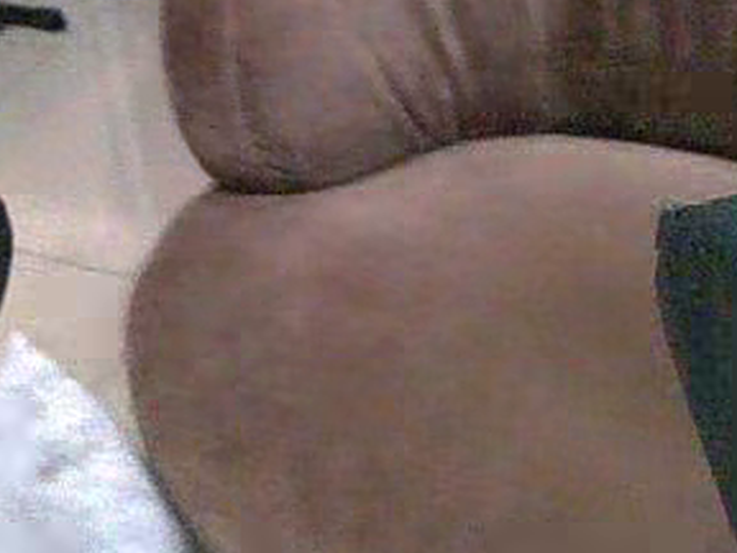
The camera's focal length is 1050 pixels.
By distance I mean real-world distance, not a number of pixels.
How distant is the spot at (528, 262) from the spot at (454, 24)?
=> roughly 22.8 centimetres
How distant is the spot at (154, 413) from the spot at (525, 239)?
=> roughly 28.7 centimetres
How distant is the spot at (280, 72) from the spot at (528, 264)?
=> roughly 23.6 centimetres
Depth reading at the spot at (116, 531)?
=> roughly 62.6 centimetres
How far off is the spot at (454, 24) from whoever took this picture?
=> roughly 84.8 centimetres
Estimate the camera's range to the spot at (528, 262).
=> roughly 73.6 centimetres
the depth at the spot at (154, 413)?
=> roughly 70.8 centimetres
distance camera the spot at (528, 264)
=> roughly 73.7 centimetres
